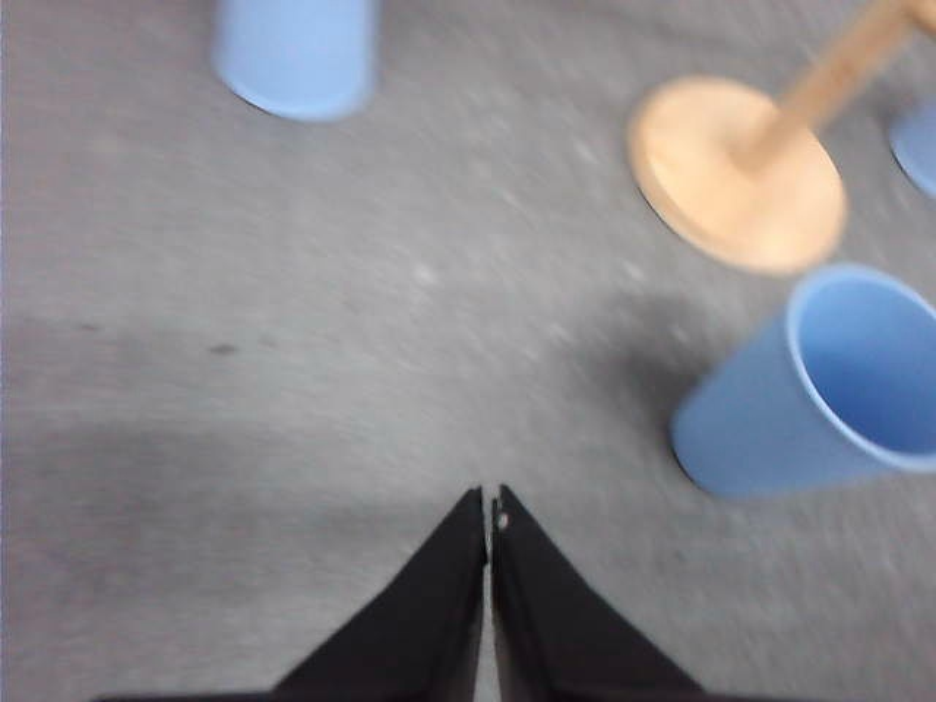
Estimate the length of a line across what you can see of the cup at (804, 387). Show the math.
Real span ≈ 7.6 cm
Opposite edges: (791, 296), (819, 484)
Apparent span = √((819 - 791)² + (484 - 296)²) = 190 px
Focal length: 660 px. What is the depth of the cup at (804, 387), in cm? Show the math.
Depth = focal length × real span / apparent span = 660 × 7.6 / 190 = 26.4 cm
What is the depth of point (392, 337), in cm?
32.6
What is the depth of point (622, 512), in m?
0.32
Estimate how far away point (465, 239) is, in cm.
36.5
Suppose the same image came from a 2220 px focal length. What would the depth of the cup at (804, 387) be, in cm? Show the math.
Depth = focal length × real span / apparent span = 2220 × 7.6 / 190 = 88.8 cm
